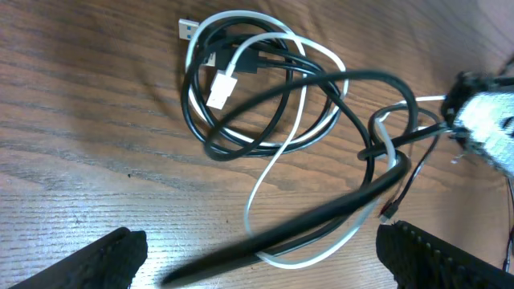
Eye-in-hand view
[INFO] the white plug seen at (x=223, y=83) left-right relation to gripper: left
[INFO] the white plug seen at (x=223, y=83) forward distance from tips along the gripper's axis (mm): 106
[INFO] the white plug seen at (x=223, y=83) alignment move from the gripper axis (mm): left 23 / up 32
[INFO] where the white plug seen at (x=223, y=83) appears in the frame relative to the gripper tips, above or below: above
